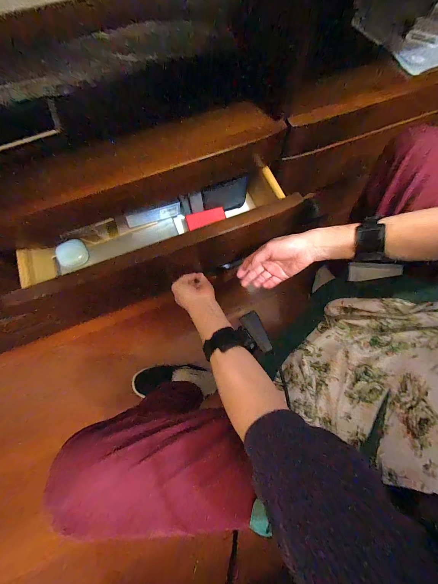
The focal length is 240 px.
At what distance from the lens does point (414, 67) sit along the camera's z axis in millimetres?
427

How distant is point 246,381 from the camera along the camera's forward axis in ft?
0.988

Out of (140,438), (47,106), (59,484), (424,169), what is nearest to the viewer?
(59,484)

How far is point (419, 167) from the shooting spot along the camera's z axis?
15.88 inches

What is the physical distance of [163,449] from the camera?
0.273 m

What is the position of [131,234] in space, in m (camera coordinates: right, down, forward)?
(-0.185, -0.122, 0.501)

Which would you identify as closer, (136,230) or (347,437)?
(347,437)

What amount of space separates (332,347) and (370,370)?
0.061m

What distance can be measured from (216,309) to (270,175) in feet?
0.907

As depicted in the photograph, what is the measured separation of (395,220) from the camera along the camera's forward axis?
1.060 ft

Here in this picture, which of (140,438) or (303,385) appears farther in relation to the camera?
(303,385)

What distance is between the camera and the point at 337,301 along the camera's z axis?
428mm

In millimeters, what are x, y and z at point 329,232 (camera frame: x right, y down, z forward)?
(167, -91, 357)

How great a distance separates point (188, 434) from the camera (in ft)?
0.967

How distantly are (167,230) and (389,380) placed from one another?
0.468 meters

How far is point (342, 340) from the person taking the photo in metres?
0.379

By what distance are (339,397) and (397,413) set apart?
0.342 feet

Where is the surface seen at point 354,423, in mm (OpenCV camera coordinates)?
(171, 167, 298)

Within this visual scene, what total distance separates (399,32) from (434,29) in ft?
0.215

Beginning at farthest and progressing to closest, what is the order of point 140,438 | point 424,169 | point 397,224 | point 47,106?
point 424,169
point 47,106
point 397,224
point 140,438

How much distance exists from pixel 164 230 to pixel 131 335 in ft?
1.299

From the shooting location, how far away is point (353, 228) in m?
0.346

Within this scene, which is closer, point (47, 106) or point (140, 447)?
point (140, 447)
